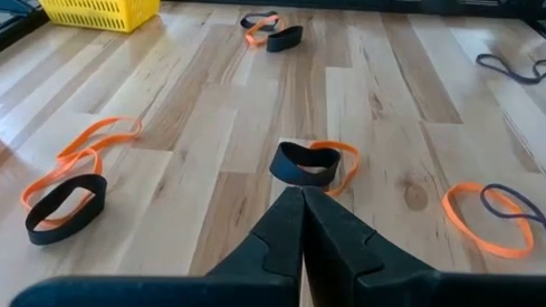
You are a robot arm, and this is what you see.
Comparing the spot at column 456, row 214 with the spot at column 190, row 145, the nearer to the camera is the spot at column 456, row 214.
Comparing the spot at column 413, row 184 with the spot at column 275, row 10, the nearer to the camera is the spot at column 413, row 184.
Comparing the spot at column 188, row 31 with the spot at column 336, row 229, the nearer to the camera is the spot at column 336, row 229.
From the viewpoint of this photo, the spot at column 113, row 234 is 9.6 in away.
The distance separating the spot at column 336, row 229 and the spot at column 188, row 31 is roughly 19.0 in.
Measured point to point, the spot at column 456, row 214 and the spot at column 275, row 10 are 17.1 in apart.
